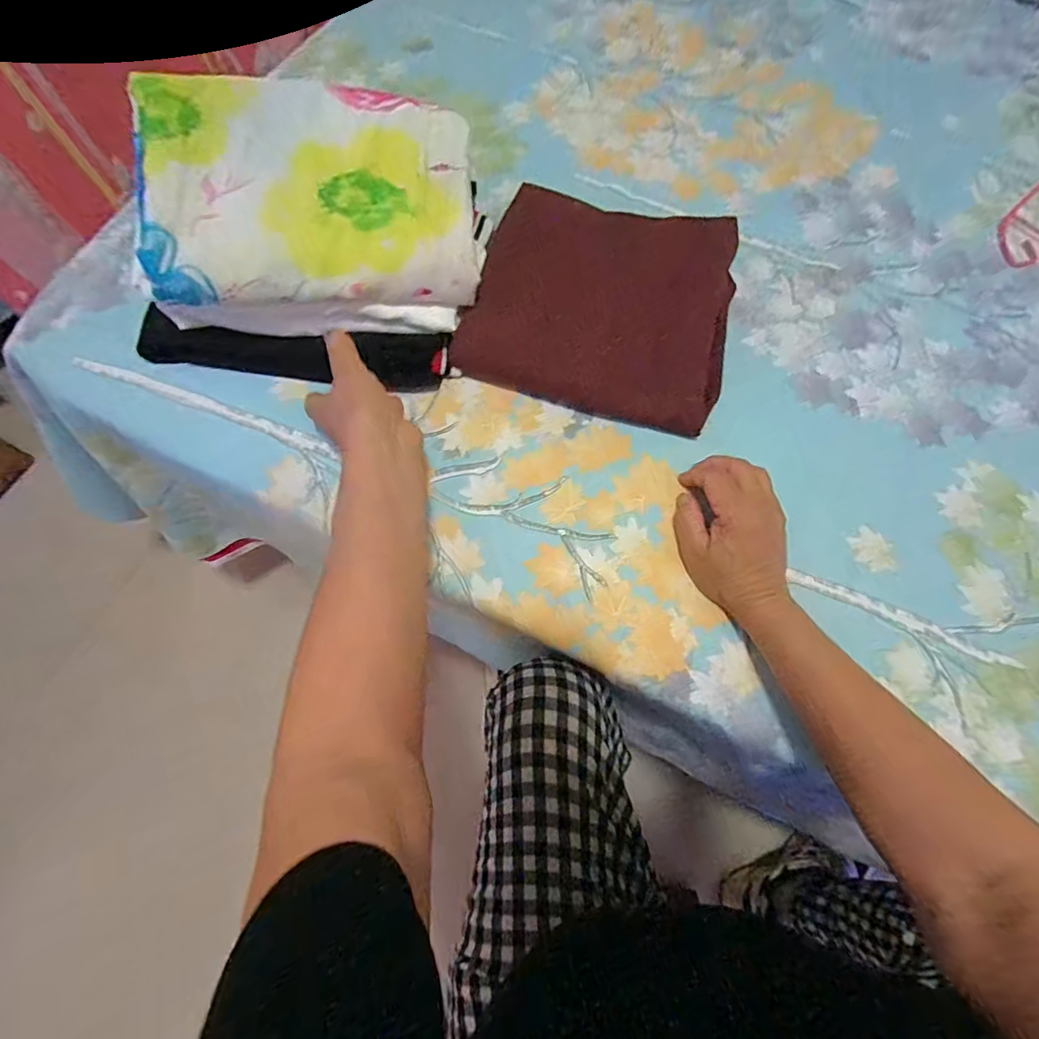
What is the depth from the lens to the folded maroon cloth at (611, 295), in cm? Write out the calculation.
Edge pixels: (453, 333), (722, 377)
True size across the line of sight: about 26.1 cm
Apparent size = sqrt((722 - 453)^2 + (377 - 333)^2) = 273 px
Focal length: about 500 px
Distance = focal length * true size / apparent size = 500 * 26.1 / 273 = 47.8 cm
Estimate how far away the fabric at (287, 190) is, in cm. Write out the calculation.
Edge pixels: (136, 222), (489, 222)
True size across the line of sight: about 28.7 cm
Apparent size = 489 - 136 = 353 px
Distance = focal length * true size / apparent size = 500 * 28.7 / 353 = 40.7 cm
